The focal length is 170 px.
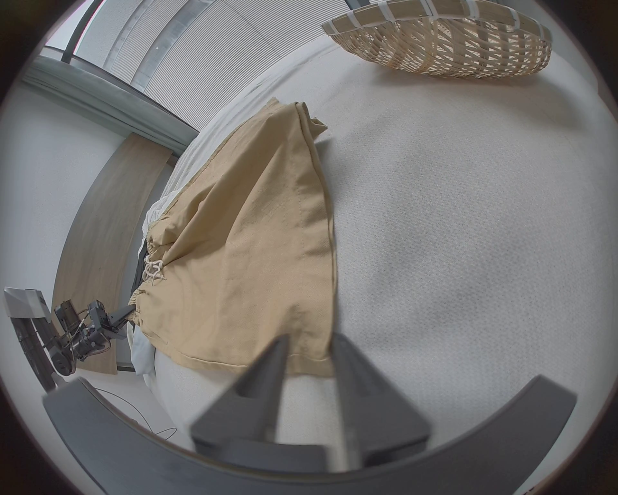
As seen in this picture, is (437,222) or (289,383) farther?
(289,383)

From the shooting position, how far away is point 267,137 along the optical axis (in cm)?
11.0

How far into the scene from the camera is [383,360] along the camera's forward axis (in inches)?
2.71

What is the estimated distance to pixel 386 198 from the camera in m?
0.090

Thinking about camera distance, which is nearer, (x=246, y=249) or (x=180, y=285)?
(x=246, y=249)

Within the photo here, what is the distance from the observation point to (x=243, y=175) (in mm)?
132

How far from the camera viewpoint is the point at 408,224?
80 mm

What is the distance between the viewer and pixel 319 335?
0.273ft

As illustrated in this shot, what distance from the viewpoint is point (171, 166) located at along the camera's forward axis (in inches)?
39.86

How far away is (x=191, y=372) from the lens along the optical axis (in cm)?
16.2

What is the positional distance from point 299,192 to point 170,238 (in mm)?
257

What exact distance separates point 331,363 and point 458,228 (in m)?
0.093

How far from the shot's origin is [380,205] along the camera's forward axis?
0.091 meters

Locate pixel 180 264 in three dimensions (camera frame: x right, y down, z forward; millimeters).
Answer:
(-204, 26, 223)

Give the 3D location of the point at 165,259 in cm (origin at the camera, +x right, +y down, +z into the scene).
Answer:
(-26.6, 2.1, 25.0)

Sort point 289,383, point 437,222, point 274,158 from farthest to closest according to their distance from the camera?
1. point 274,158
2. point 289,383
3. point 437,222

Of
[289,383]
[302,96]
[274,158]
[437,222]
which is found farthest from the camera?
[302,96]

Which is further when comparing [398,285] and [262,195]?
[262,195]

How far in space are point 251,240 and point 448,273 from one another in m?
0.120

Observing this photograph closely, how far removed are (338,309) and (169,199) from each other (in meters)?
0.589

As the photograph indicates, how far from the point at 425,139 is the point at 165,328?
1.285 feet

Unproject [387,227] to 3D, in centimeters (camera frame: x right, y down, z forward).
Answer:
(4.4, -1.1, 8.6)

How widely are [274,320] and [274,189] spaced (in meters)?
0.087
